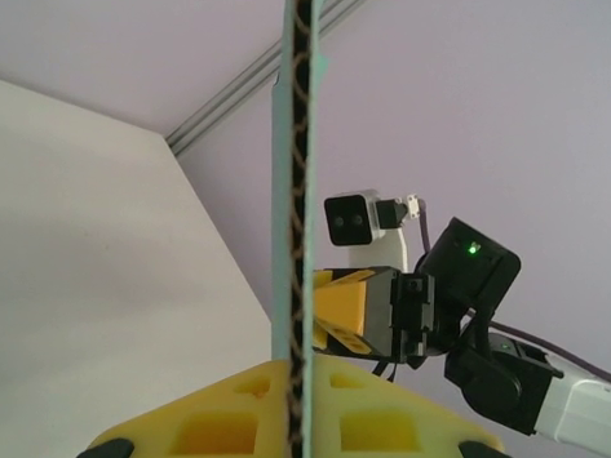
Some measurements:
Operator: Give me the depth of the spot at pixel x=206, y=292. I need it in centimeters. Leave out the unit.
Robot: 70.6
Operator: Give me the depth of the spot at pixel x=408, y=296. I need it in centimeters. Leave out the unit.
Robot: 35.1
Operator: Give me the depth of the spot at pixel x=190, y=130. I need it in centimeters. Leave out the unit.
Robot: 91.0
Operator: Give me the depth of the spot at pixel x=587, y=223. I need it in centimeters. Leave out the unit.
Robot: 71.3
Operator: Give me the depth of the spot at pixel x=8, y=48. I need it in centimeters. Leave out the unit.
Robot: 56.8
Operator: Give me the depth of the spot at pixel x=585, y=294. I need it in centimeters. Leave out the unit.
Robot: 71.6
